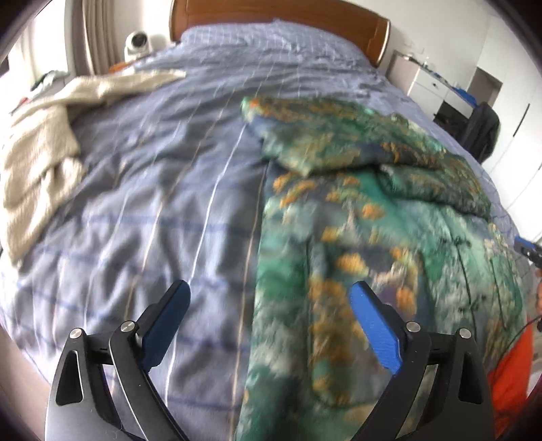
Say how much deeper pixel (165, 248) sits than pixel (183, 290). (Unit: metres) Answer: The difference in camera distance, pixel (165, 248) minus pixel (183, 290), is 0.073 meters.
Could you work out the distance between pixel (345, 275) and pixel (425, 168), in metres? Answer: Taking depth into account, pixel (345, 275) and pixel (425, 168) are 0.268 meters apart.
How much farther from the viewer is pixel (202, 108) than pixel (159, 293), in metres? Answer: The additional distance from the camera to pixel (202, 108), beyond pixel (159, 293), is 0.172 meters.
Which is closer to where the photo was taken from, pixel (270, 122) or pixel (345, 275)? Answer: Of pixel (270, 122) and pixel (345, 275), the lower depth value goes to pixel (345, 275).
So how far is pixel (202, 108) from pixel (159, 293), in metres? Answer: The distance separating pixel (202, 108) and pixel (159, 293) is roughly 0.314 meters.
